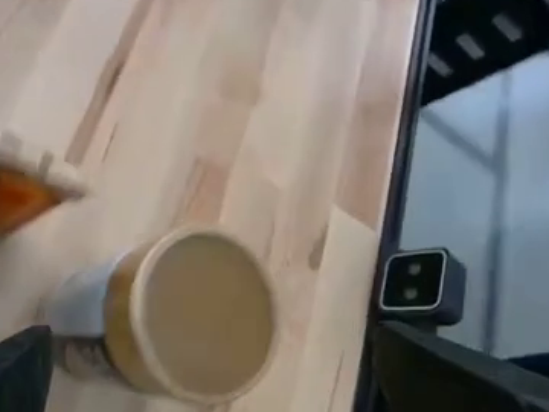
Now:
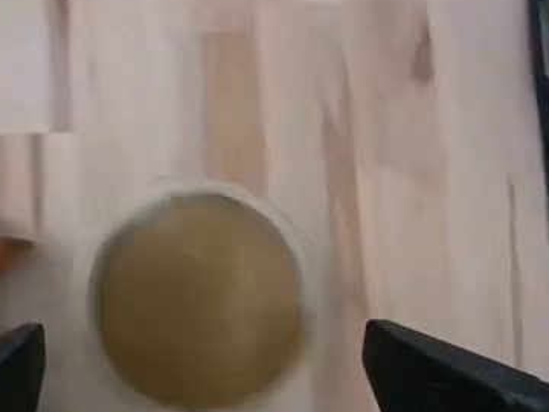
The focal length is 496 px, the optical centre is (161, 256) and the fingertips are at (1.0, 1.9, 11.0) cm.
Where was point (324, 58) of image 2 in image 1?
[262, 217]
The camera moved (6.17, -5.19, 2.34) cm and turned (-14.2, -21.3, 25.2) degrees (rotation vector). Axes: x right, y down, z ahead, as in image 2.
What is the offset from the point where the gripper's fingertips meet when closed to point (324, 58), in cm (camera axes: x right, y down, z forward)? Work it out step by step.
Same point in image 1: (262, 217)
Lens distortion: small
Corrected for the turn = (262, 217) rotated by (14.2, 21.3, -25.2) degrees = (425, -22)
Parallax in x = 425 - 324 = 101 px
Pixels from centre = 425 - 161 = 264 px
Depth = (focal length * move right - pixels from centre * move ahead) / parallax = (496 * 6.17 - 264 * 2.34) / 101 = (3060.32 - 617.76) / 101 = 2442.56 / 101 = 24.2 cm
Right of the camera = (x - centre x) * depth / focal length = (324 - 161) * 24.2 / 496 = 8.0 cm
Down from the camera = (y - centre y) * depth / focal length = (58 - 256) * 24.2 / 496 = -9.7 cm
From the fingertips = (right, down, depth) - fingertips = (8.0, -9.7, 24.2) - (1.0, 1.9, 11.0) = (7.0, -11.6, 13.2) cm
If I closed now, would that point be between the fingertips? no
